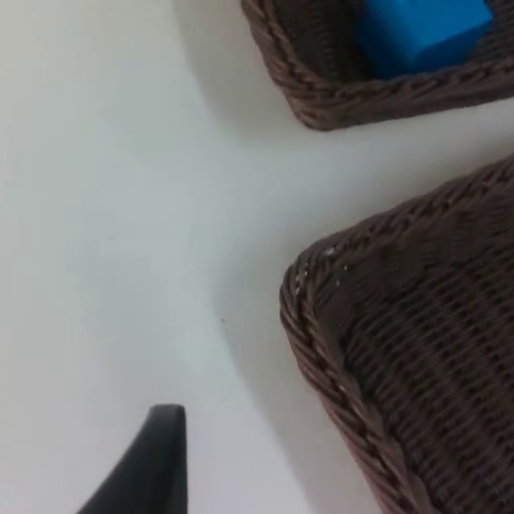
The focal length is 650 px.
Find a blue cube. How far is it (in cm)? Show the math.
Pixel: (406, 36)
Edge pixels: (357, 39), (478, 39)
Size in the image = 478 - 357 = 121 px
Actual size ~ 7.0 cm
Distance from the camera = focal length * actual size / size in the image = 650 * 7.0 / 121 = 37.6 cm
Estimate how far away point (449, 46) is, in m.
0.369
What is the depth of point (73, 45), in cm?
41.0
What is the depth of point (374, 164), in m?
0.404
